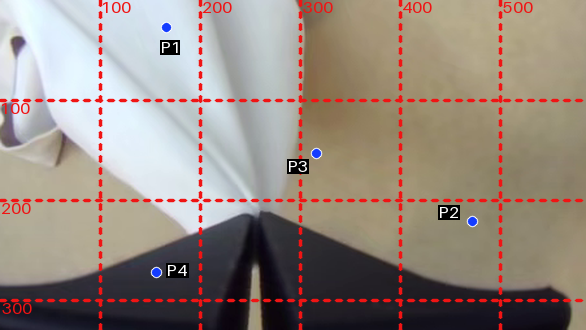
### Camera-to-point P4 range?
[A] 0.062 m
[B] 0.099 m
A

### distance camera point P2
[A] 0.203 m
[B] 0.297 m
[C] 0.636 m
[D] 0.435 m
A

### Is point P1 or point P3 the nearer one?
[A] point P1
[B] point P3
A

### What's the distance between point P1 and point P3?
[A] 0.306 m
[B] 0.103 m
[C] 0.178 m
B

